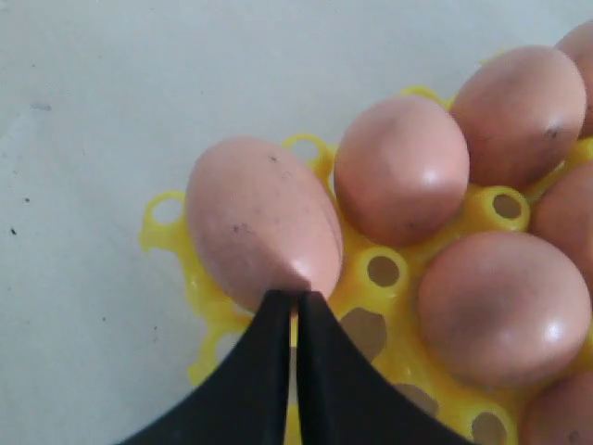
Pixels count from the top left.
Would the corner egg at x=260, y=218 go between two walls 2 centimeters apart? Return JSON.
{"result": false}
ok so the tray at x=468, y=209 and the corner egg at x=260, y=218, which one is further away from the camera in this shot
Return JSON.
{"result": "tray"}
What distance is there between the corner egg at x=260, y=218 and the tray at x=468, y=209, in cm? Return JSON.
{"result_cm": 7.3}
